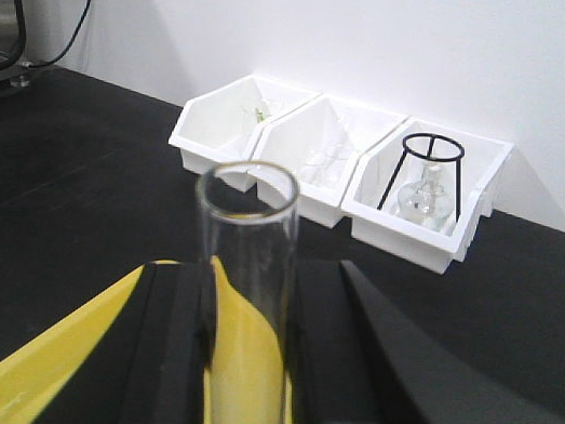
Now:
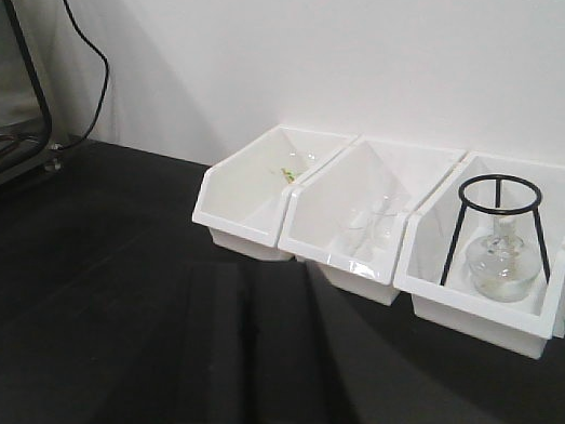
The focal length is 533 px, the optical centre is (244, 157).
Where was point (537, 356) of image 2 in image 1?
[442, 272]
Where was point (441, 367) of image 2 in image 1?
[370, 272]
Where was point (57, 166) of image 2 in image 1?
[24, 83]
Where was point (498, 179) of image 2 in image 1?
[433, 137]
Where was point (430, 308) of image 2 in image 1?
[367, 231]
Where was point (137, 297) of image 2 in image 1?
[114, 201]
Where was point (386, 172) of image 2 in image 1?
[339, 127]
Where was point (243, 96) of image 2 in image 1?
[222, 44]
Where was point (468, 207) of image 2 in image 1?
[408, 153]
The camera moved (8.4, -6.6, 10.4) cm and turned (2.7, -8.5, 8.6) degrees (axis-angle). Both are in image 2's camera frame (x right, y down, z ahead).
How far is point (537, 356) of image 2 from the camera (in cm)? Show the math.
Same point in image 1: (442, 272)
Lens distortion: small
With the camera's turn undone = (442, 272) rotated by (-2.7, 8.5, -8.6) degrees = (559, 268)
Parallax in y = 268 - 356 = -88 px
Pixels from centre = 268 - 157 = 111 px
Depth = (focal length * move down - pixels from centre * move ahead) / parallax = (533 * (-6.6) - 111 * 10.4) / (-88) = (-3517.8 - 1154.4) / (-88) = -4672.2 / (-88) = 53.1 cm
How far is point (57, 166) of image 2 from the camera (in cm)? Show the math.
Same point in image 1: (24, 83)
Lens distortion: small
With the camera's turn undone = (24, 83) rotated by (-2.7, 8.5, -8.6) degrees = (106, 138)
Parallax in x = 106 - 57 = 49 px
Pixels from centre = 106 - 244 = -138 px
Depth = (focal length * move right - pixels from centre * move ahead) / parallax = (533 * 8.4 - (-138) * 10.4) / 49 = (4477.2 - (-1435.2)) / 49 = 5912.4 / 49 = 120.7 cm
